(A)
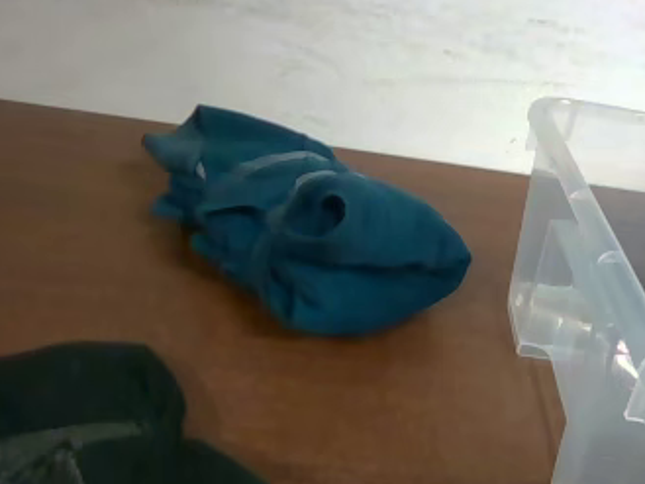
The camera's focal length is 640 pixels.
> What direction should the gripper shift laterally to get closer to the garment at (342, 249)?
Left.
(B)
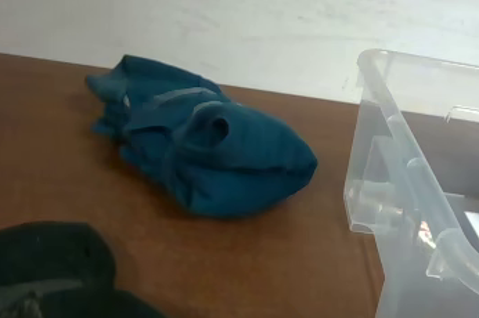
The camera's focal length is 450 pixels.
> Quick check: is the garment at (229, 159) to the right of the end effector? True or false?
False.
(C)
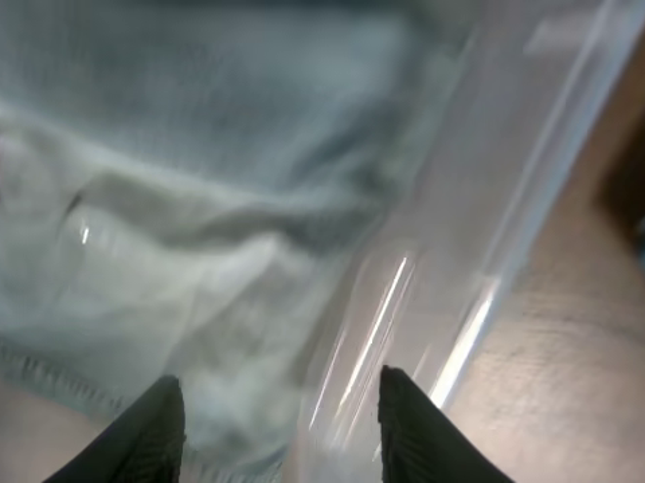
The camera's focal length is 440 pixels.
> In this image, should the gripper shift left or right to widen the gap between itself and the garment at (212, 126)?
Right.
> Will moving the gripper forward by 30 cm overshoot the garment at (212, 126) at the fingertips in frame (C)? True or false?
True.
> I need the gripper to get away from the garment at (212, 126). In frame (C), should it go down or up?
Down.
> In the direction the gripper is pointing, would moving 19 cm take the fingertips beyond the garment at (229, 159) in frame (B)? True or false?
False.
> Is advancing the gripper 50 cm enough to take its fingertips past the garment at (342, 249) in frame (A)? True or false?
True.
